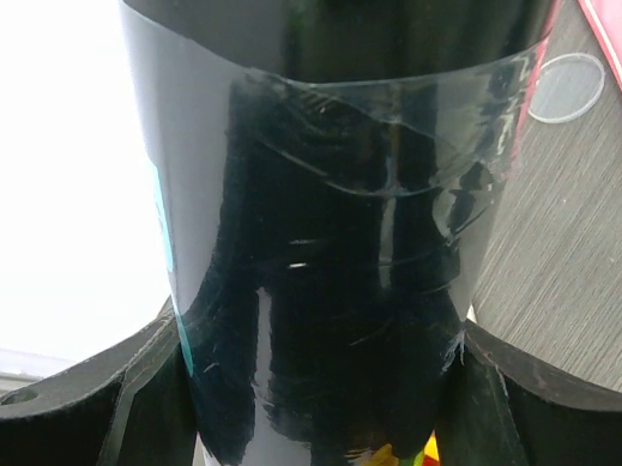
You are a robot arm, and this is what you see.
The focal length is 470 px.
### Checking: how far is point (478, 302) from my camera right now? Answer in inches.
approx. 15.5 inches

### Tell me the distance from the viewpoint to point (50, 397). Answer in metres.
approx. 0.072 metres

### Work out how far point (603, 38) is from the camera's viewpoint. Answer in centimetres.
approx. 38.2 centimetres

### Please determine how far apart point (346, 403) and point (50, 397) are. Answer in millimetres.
approx. 50 millimetres

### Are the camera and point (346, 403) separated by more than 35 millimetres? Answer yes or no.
yes

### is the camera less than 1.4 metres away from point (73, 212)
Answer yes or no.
yes

